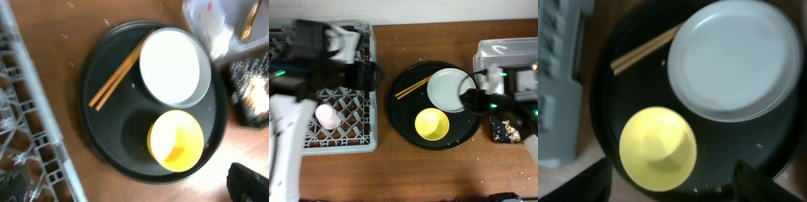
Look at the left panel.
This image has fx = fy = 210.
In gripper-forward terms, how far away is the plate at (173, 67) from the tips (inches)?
Approx. 16.2 in.

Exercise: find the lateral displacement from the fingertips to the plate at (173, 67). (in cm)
It comes to 10.4 cm to the right.

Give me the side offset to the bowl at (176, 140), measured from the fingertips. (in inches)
Approximately 4.1 in to the right.

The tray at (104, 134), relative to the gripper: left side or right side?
That's left.

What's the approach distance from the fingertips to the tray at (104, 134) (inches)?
It's 10.8 in.

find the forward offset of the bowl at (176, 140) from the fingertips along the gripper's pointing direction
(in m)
0.309 m forward.

